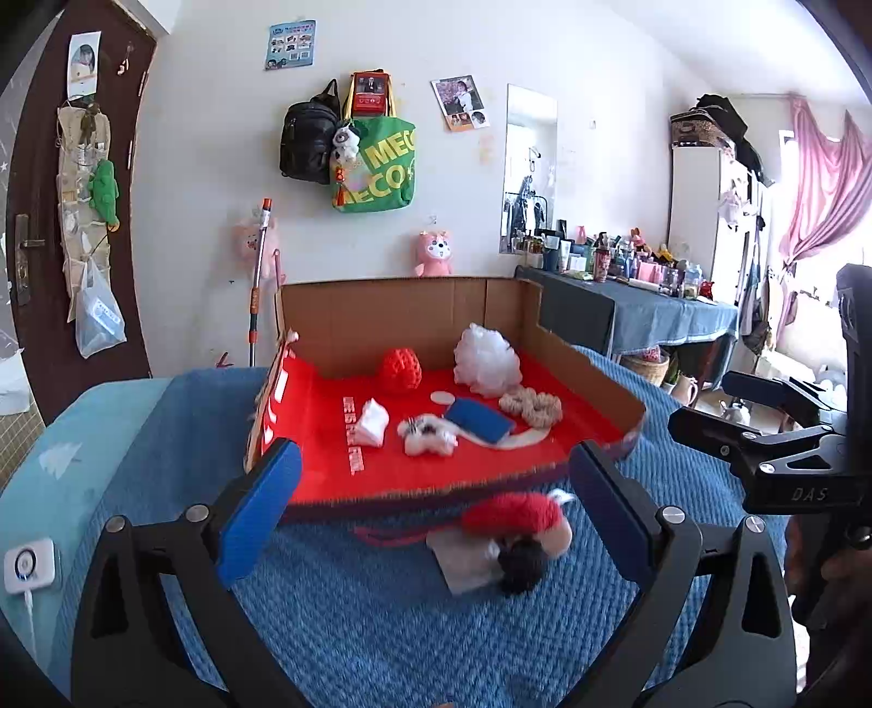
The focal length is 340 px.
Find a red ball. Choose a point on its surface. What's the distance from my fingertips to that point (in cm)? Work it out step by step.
Where the fingertips would meet: at (432, 435), depth ~ 13.1 cm
Red ball: at (401, 367), depth ~ 39.6 cm
Forward = object depth - fingertip depth = 39.6 - 13.1 = 26.5 cm
Right of the fingertips ~ -3.7 cm
Down from the fingertips ~ -1.2 cm
Total distance = sqrt(forward**2 + right**2 + down**2) = sqrt(26.5**2 + (-3.7)**2 + (-1.2)**2) = 26.8 cm
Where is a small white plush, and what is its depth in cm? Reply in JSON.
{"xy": [368, 431], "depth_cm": 31.8}
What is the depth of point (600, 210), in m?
1.61
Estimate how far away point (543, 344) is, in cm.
46.4
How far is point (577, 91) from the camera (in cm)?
131.0
